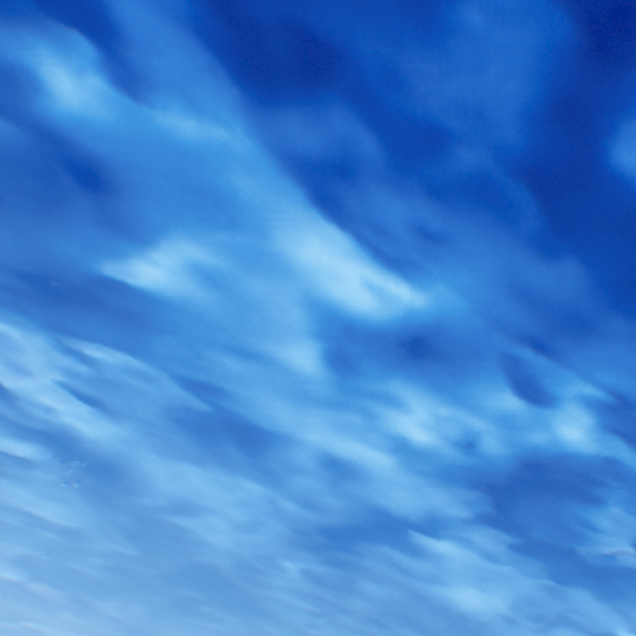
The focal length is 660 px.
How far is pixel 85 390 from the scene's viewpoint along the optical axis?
13604mm

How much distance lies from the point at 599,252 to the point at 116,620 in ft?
82.3

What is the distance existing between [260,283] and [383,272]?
193 cm

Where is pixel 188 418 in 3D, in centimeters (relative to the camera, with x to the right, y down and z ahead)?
(-251, 206, 1320)

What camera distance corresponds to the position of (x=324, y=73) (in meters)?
7.55

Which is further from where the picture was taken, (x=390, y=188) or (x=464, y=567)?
(x=464, y=567)

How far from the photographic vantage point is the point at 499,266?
8371mm

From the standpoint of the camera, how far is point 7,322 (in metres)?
12.7

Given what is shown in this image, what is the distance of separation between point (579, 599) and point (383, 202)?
421 inches

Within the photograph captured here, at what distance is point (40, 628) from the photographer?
30.6m

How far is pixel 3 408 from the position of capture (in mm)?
15240

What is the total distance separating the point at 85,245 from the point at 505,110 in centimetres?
649

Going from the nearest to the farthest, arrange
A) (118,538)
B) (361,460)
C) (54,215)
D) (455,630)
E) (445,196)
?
1. (445,196)
2. (54,215)
3. (361,460)
4. (455,630)
5. (118,538)

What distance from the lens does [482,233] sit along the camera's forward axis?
815cm

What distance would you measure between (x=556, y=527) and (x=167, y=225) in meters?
8.74

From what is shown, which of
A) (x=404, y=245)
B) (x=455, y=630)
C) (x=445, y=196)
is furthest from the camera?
(x=455, y=630)

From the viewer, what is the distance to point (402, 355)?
10.0m

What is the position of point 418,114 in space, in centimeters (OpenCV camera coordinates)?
(111, -208, 747)

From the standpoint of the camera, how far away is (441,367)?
9924 millimetres

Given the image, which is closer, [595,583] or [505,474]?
[505,474]

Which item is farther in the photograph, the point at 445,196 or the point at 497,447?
the point at 497,447

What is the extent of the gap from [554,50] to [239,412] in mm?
8177

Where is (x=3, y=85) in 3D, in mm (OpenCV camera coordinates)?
(-3693, -2640, 9107)
